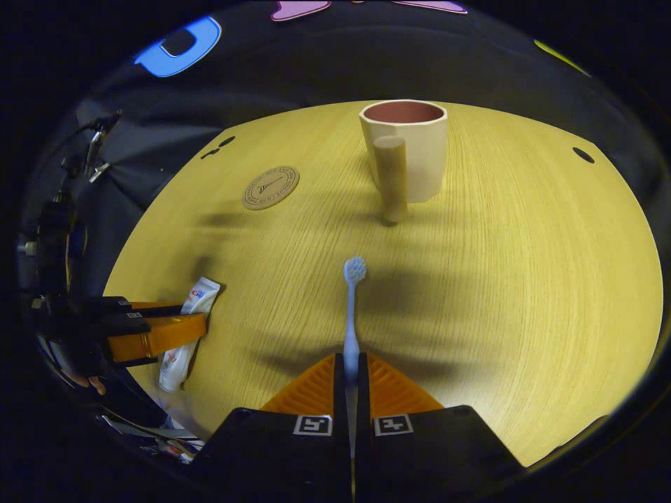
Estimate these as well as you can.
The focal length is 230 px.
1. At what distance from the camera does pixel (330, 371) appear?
0.110m.
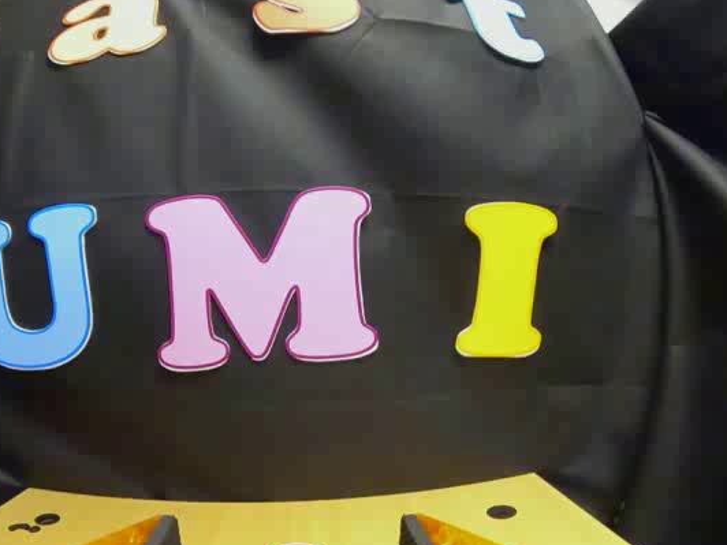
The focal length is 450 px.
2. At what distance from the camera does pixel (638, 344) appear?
0.822m.
